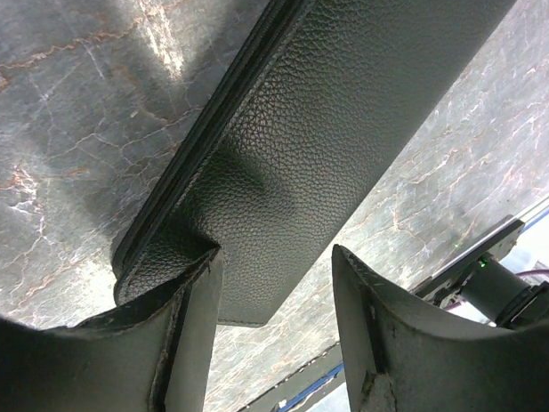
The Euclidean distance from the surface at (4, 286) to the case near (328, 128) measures 14.5 cm.
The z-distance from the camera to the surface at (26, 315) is 14.8 cm.
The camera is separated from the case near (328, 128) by 15.0 cm.
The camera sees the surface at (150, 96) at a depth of 12.5 cm.
